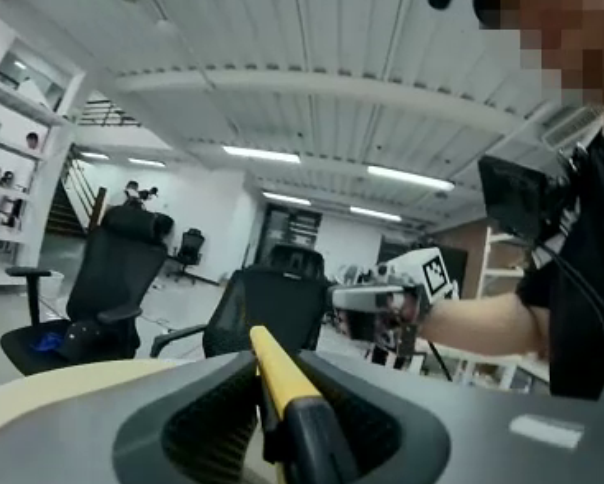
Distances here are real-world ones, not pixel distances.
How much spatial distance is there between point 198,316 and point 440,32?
4.09 m

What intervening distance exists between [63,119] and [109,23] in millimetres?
1112

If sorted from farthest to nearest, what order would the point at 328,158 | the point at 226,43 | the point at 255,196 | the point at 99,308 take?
1. the point at 255,196
2. the point at 328,158
3. the point at 226,43
4. the point at 99,308

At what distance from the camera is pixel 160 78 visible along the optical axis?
233.9cm

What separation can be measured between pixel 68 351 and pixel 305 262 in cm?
117.6

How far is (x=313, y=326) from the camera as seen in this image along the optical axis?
1116 mm

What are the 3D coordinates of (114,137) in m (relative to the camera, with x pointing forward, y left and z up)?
(4.293, 4.097, 2.309)

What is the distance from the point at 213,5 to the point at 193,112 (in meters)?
2.05

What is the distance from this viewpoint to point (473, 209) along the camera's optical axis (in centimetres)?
444.1

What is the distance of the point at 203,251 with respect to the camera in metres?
5.09

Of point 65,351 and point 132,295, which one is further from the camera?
point 132,295

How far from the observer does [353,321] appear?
39.9 centimetres

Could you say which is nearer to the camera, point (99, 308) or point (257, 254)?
point (99, 308)

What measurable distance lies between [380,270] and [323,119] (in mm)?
3078

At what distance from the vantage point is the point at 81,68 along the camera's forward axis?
188.8 cm

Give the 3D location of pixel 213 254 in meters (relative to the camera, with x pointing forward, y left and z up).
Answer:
(5.068, 1.888, -0.275)

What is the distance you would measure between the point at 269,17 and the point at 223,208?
3.96m

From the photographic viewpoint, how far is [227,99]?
2882 millimetres

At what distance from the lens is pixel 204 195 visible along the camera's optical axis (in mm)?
5090

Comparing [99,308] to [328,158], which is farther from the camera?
[328,158]

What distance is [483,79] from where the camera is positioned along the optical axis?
5.527 ft

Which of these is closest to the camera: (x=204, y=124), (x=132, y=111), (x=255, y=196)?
(x=132, y=111)

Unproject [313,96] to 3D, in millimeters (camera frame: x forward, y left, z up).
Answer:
(2590, -161, 1664)
